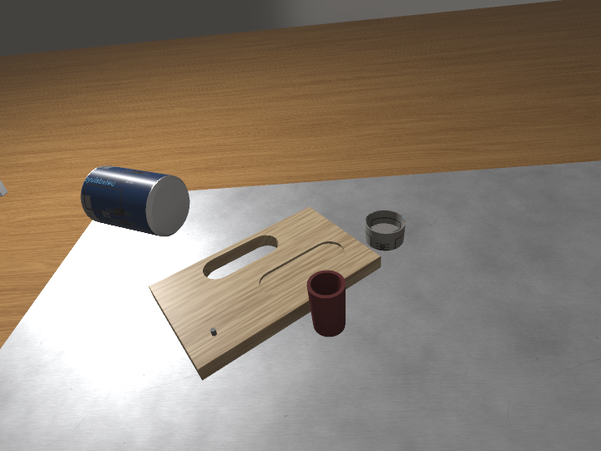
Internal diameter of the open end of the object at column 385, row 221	4.1 cm
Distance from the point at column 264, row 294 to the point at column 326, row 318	7.2 cm
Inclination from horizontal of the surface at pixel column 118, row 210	73 deg
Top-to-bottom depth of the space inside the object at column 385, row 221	1.8 cm
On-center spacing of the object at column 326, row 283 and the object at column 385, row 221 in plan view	13.4 cm
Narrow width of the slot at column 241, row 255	3.3 cm
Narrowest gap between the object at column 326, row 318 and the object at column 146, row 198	21.2 cm
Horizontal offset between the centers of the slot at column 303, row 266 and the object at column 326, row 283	6.6 cm
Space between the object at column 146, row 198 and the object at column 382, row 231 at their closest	22.2 cm
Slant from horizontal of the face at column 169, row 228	89 deg
